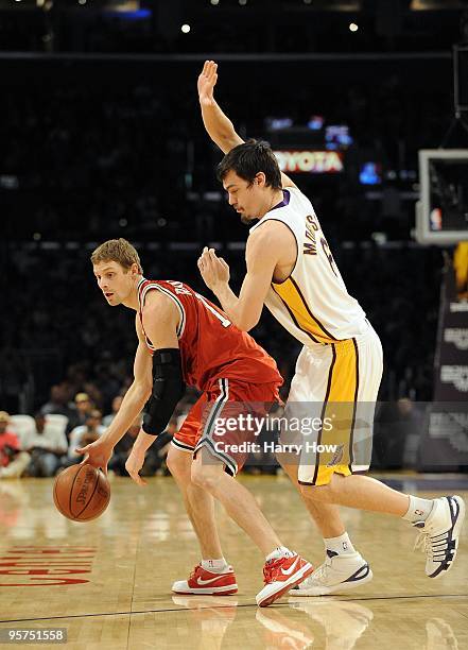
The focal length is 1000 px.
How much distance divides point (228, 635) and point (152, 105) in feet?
63.7

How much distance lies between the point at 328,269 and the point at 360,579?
1496mm

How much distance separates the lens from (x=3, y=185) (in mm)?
20094

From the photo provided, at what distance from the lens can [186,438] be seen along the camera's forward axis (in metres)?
4.96

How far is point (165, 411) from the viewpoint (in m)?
4.64

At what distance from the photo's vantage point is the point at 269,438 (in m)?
5.91

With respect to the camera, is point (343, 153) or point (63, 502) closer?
point (63, 502)

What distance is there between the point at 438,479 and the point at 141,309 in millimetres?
8318

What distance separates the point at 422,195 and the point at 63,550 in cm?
689

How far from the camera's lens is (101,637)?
148 inches

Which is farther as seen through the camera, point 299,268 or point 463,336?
point 463,336

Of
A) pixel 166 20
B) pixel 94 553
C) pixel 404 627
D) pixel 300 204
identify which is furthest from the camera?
pixel 166 20

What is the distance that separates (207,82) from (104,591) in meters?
2.63

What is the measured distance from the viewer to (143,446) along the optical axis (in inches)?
191

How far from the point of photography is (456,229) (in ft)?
37.6

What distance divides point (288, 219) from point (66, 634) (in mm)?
1994

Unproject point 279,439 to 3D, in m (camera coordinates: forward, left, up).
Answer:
(4.73, -0.22, -0.54)

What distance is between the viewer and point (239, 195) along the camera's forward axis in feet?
15.0

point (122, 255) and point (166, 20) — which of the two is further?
point (166, 20)

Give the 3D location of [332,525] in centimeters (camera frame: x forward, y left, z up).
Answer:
(488, -48, -98)

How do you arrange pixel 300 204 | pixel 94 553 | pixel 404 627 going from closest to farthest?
pixel 404 627, pixel 300 204, pixel 94 553

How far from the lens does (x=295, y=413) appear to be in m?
4.61

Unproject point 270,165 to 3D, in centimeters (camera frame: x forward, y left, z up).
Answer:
(455, -16, 73)
